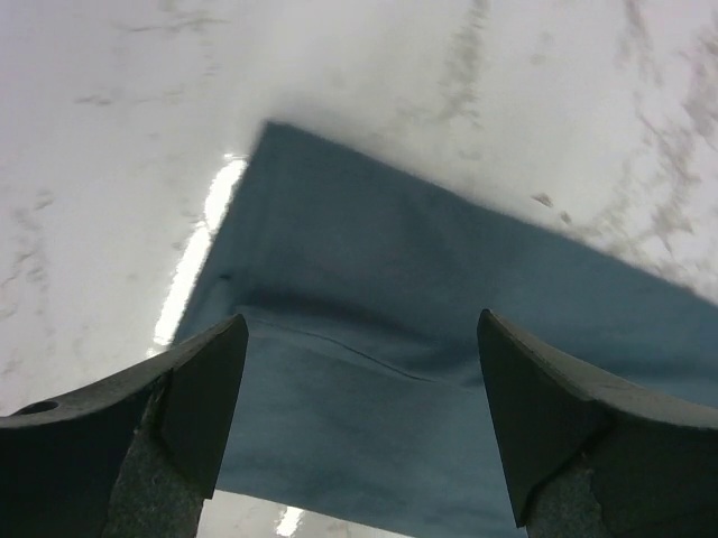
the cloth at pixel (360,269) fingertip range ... 11 cm
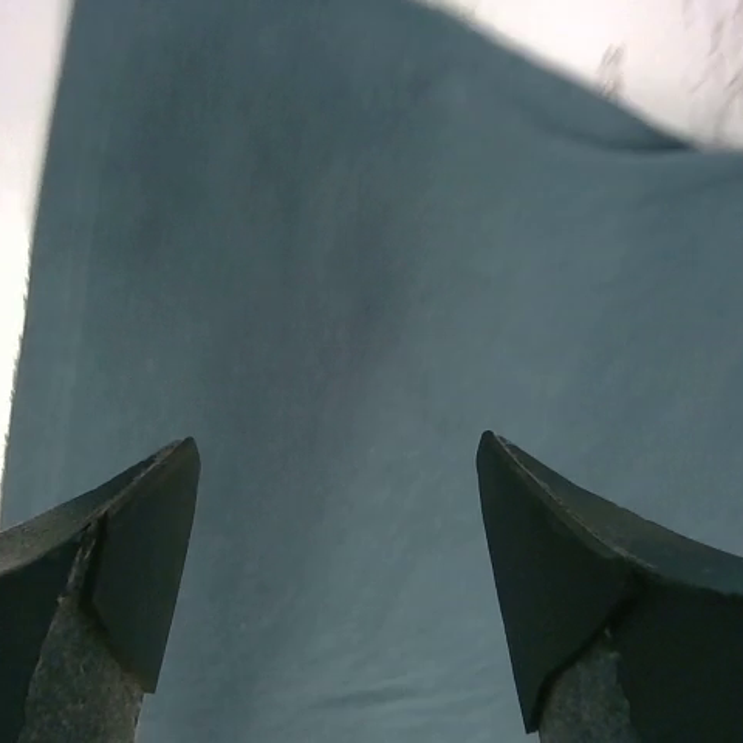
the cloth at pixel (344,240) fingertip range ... 15 cm
